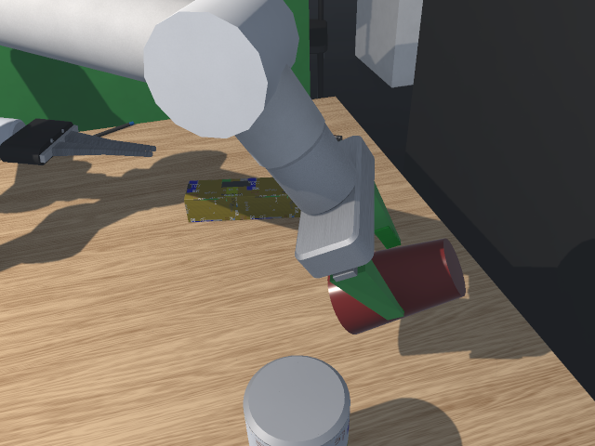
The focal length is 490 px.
What depth does the camera see the box at pixel <238, 200> at? Reply in plain English.
Answer:
About 66.3 centimetres.
What depth does the camera see the cup at pixel <408, 281> at? Reply in plain English.
Answer:
About 40.4 centimetres.
What depth does the camera see the spot at pixel <46, 147> at? Reply in plain English.
Answer:
About 60.0 centimetres.
What depth does the camera see the spot at pixel <268, 136> at? Reply in plain English.
Answer:
About 30.4 centimetres.
What depth does the camera see the spot at pixel <345, 158> at? Reply in plain English.
Answer:
About 34.3 centimetres.
What depth does the camera see the spot at pixel <124, 266> at? Reply in plain English.
Answer:
About 61.4 centimetres.
the spot at pixel <255, 55> or the spot at pixel <511, 116> nearer to camera
Reply in plain English.
Answer:
Pretty sure it's the spot at pixel <255, 55>.
